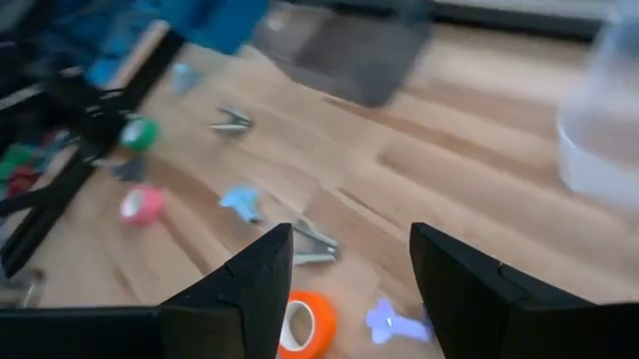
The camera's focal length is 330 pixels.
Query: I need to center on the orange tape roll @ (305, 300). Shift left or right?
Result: left
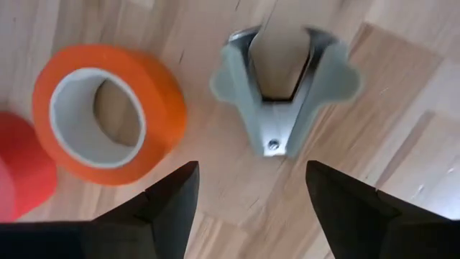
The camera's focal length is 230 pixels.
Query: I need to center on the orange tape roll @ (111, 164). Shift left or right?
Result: left
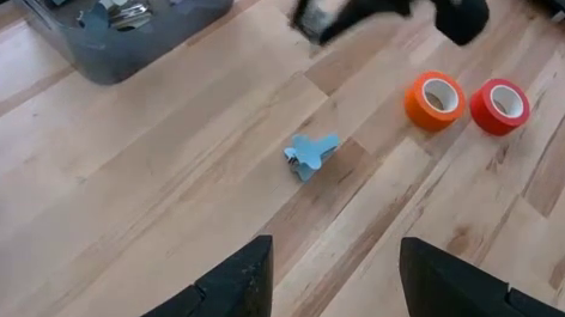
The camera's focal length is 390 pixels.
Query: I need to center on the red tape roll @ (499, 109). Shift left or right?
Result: right
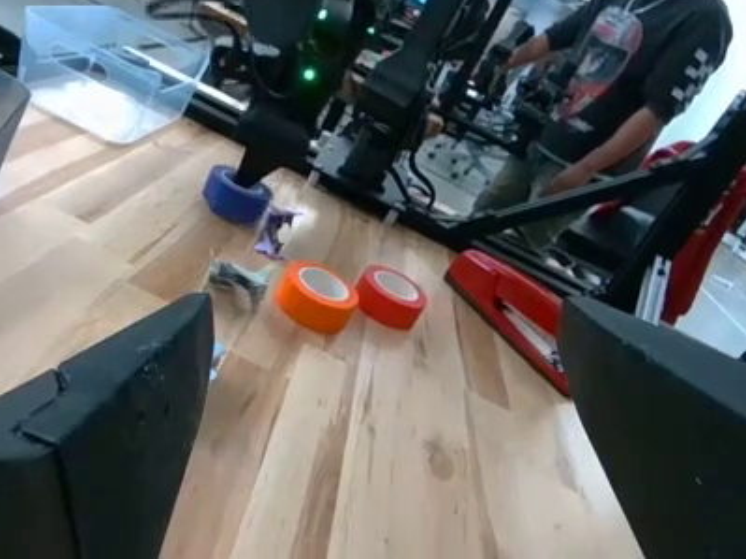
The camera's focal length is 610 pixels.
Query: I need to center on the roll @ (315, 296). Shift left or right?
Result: left
